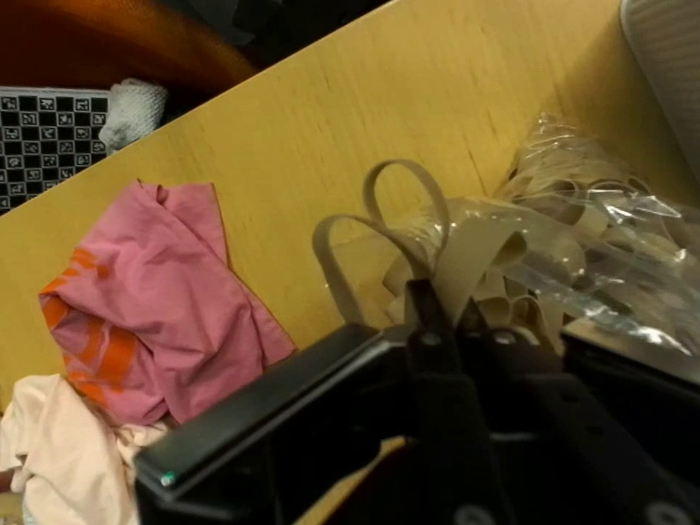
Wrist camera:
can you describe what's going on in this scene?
a black gripper reaches over a light wooden table, next to some beige bands and clear plastic. crumpled fabric lies on the left side of the table, and part of a black and white patterned board shows past the table's edge.
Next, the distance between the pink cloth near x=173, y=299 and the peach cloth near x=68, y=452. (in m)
around 0.162 metres
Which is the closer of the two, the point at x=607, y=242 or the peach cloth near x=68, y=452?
the point at x=607, y=242
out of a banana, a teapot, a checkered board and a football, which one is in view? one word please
board
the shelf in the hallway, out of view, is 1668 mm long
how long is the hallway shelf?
1668 mm long
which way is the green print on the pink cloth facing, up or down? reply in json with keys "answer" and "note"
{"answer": null, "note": "the print on the pink cloth is orange, not green"}
